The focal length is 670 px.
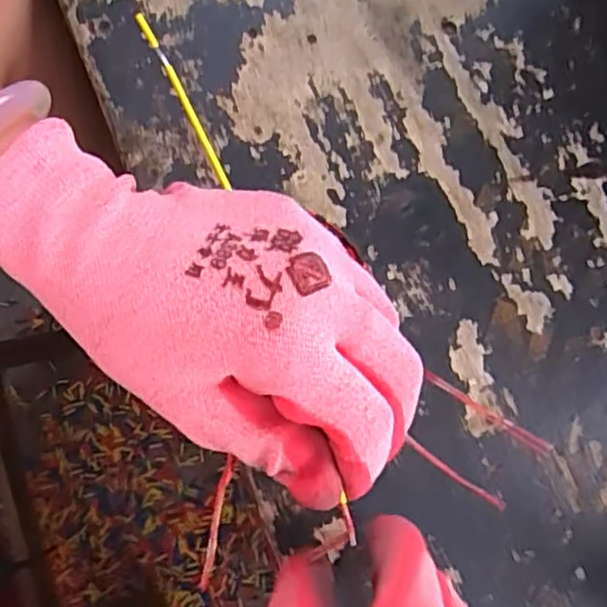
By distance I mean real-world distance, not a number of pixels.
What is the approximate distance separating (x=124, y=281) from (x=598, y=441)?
210mm

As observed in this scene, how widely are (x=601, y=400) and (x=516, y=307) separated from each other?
0.05m

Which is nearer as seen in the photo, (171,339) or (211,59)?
(171,339)

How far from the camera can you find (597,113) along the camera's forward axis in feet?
1.07

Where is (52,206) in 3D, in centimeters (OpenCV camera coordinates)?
(-7.8, -3.0, 19.9)

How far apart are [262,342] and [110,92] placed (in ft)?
0.54

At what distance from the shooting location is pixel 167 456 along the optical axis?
809 mm

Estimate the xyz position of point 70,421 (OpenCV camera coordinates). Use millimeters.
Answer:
(-288, 142, 808)

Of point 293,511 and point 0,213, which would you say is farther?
point 293,511

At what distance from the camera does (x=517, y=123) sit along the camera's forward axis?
322 mm

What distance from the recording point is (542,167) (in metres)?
0.32

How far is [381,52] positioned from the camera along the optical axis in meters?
0.32

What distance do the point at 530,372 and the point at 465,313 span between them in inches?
1.41

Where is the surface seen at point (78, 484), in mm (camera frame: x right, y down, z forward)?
(-270, 213, 791)

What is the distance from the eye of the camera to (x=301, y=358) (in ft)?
0.62

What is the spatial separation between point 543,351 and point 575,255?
0.152 feet

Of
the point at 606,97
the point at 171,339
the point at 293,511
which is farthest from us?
the point at 606,97

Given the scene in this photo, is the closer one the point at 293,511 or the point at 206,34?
the point at 293,511

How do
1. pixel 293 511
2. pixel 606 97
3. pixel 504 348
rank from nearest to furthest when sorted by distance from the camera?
1. pixel 293 511
2. pixel 504 348
3. pixel 606 97

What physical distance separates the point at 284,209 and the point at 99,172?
63 mm

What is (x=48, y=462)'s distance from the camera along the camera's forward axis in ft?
2.59

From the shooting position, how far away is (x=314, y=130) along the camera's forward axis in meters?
0.30

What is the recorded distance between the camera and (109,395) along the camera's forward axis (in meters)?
0.82
